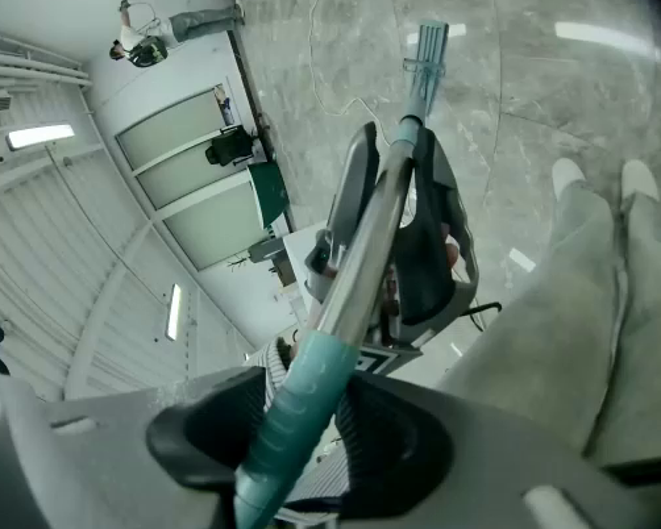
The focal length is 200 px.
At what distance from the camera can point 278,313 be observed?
19.032 feet

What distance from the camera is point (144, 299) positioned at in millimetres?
2257

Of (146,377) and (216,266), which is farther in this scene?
(216,266)

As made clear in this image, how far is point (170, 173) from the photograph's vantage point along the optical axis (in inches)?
110.10

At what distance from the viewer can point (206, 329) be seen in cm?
383.5

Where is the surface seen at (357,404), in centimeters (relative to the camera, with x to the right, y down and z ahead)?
(1.3, 5.9, 7.4)

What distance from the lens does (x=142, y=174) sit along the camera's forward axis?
8.275 feet

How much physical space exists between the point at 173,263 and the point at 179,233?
0.686 m

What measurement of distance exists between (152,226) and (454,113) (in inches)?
184.41

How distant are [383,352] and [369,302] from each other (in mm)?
62

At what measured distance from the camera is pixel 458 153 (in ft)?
2.028

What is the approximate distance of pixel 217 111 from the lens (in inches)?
103.71

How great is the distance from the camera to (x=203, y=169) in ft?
10.127

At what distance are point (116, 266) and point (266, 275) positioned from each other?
136.04 inches

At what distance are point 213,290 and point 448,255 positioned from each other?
541.9 centimetres

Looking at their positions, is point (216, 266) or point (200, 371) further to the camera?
point (216, 266)

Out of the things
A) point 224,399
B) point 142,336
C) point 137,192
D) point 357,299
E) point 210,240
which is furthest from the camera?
point 210,240

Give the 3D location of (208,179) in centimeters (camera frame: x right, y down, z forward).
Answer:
(-230.3, -168.0, 323.7)

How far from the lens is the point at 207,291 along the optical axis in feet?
14.652

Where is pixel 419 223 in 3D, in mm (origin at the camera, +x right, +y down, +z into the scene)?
(59, -27, 127)

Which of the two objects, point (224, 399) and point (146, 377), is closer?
point (224, 399)

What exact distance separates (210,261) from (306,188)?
3.157 metres

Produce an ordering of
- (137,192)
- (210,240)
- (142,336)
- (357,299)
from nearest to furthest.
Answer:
(357,299) → (142,336) → (137,192) → (210,240)
